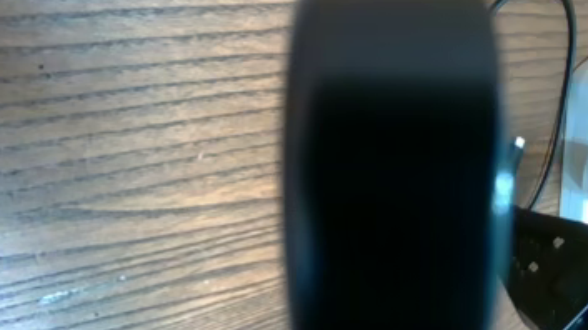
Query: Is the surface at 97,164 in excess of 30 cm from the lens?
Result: No
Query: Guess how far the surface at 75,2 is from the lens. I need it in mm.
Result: Seen from the camera, the surface at 75,2 lies at a depth of 174 mm.
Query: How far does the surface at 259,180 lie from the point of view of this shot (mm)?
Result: Relative to the camera, the surface at 259,180 sits at a depth of 235 mm.
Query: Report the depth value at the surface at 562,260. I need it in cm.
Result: The surface at 562,260 sits 28.8 cm from the camera.
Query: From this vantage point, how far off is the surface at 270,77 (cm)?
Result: Along the camera's viewing axis, the surface at 270,77 is 22.3 cm out.
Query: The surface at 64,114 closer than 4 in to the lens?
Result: No
